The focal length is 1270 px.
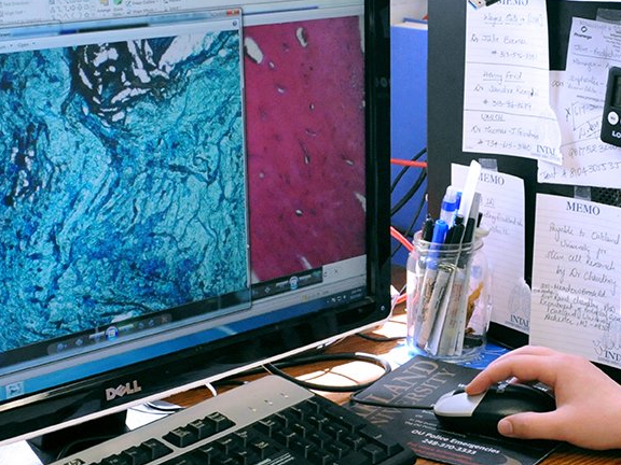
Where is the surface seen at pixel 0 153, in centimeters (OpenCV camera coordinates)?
(-21, -5, 90)

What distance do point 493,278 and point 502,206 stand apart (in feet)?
0.27

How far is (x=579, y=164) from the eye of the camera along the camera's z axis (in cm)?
127

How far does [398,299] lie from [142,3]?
0.62m

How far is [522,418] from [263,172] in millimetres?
307

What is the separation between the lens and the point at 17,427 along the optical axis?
938mm

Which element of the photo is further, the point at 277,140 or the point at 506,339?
the point at 506,339

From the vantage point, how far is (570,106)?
1.27m

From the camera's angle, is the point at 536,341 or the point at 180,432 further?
the point at 536,341

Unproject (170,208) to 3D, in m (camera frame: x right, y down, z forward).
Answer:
(-0.11, -0.02, 1.00)

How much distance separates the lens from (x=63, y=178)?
94 cm

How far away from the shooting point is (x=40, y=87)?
914 mm

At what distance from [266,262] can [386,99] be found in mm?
182

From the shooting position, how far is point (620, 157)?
4.03 ft

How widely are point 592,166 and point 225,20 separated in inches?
17.4

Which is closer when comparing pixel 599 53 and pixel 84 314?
pixel 84 314

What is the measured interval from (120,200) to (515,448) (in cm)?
40

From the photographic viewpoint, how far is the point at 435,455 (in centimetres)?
106

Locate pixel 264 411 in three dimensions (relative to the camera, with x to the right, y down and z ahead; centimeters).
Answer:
(-4, 15, 106)

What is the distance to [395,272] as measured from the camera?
63.2 inches

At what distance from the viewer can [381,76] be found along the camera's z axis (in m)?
1.11
